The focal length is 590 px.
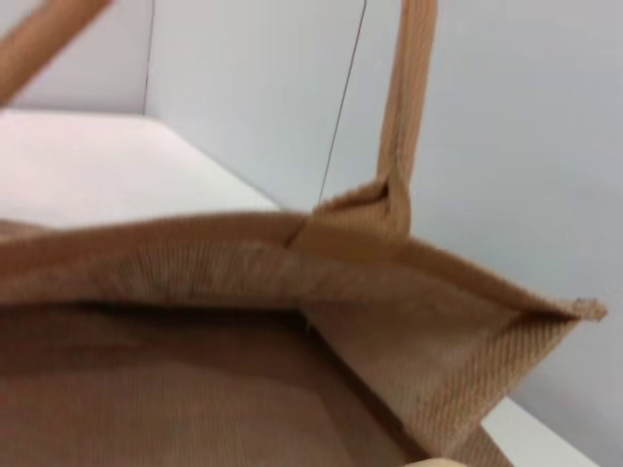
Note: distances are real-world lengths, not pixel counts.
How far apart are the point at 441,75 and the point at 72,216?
310 mm

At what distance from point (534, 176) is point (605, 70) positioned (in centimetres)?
7.4

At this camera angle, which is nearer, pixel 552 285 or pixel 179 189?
pixel 552 285

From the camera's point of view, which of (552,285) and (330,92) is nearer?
(552,285)

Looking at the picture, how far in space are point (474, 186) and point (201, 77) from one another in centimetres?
41.2

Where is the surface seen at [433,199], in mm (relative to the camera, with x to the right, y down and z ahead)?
(88, -27, 448)

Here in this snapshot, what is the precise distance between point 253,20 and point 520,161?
346 mm

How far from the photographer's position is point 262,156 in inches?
24.56

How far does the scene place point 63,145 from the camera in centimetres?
62.8

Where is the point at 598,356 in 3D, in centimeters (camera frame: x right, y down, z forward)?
(16.4, 7.2, 35.0)

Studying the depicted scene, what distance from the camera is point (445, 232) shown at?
0.438 m

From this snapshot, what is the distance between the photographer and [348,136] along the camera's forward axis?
0.516 meters

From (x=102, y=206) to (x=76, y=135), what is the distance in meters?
0.199

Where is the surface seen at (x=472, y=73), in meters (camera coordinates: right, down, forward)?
(0.110, -0.115, 0.421)

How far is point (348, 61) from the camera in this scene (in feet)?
1.671

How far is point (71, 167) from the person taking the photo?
0.575 m

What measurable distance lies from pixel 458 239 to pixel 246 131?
0.304m

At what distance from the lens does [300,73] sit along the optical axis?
563mm

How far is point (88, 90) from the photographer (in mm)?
783

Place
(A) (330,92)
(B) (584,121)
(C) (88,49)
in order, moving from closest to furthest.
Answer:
1. (B) (584,121)
2. (A) (330,92)
3. (C) (88,49)

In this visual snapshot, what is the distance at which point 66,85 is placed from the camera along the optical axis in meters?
0.763

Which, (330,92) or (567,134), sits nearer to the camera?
(567,134)

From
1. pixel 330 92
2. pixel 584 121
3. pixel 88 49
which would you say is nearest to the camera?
pixel 584 121
